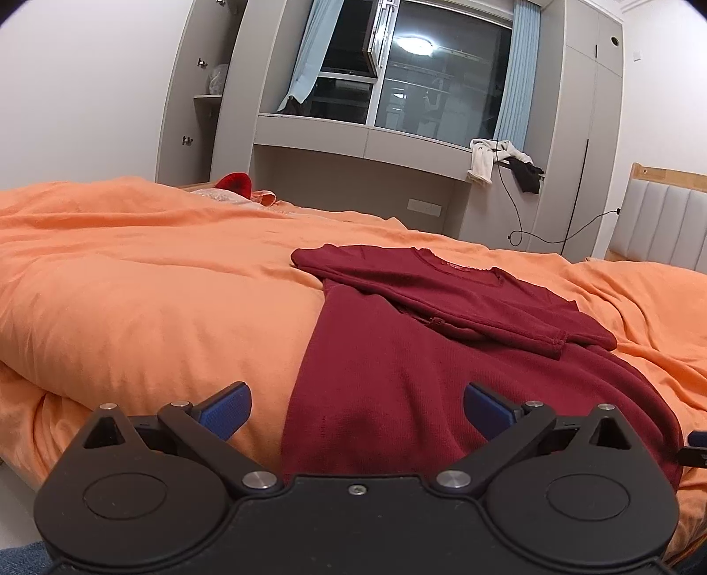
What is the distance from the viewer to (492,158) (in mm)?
1716

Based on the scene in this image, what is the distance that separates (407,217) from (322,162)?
752 millimetres

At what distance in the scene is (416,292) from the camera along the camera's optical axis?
404 mm

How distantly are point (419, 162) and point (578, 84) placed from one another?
1.326m

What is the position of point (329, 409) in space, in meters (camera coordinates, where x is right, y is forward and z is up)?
(-0.019, 0.182, -0.056)

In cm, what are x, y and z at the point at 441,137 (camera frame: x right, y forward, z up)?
(64.7, 245.4, 144.0)

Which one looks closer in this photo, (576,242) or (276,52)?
(276,52)

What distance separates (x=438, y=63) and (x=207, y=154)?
202.0 centimetres

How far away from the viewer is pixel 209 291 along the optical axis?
273mm

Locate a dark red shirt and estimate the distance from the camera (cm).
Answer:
[397, 376], 21.2 cm

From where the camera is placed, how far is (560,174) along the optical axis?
1738 millimetres

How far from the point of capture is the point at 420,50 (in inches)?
84.22

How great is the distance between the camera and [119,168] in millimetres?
1320

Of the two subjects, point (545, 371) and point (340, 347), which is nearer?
point (340, 347)

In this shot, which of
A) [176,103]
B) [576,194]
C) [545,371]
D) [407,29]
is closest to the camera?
[545,371]

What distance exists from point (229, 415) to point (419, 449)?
0.364 ft

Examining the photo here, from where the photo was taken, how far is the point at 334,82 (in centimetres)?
222.2

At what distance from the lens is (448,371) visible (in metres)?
0.243
